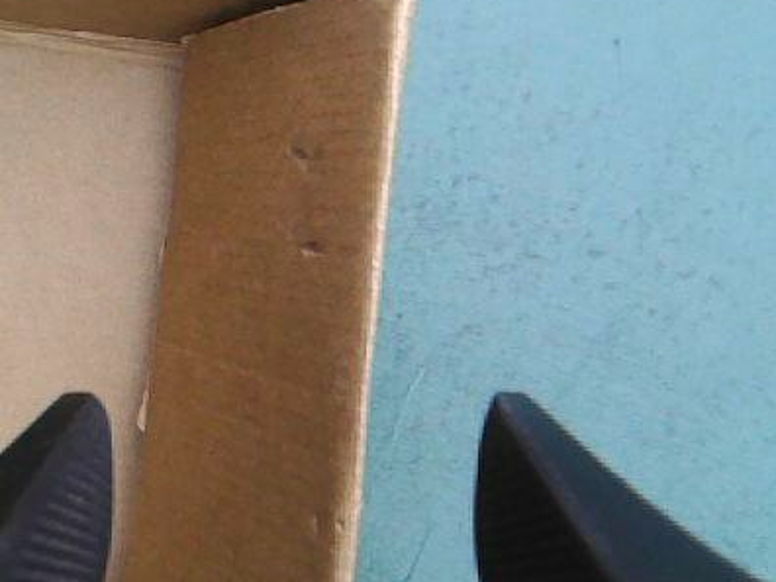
how far forward along the tool axis is the box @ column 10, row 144 relative to the finger tips 17 cm
Exercise: find the lateral displacement from the fingertips to the box. left 8 cm
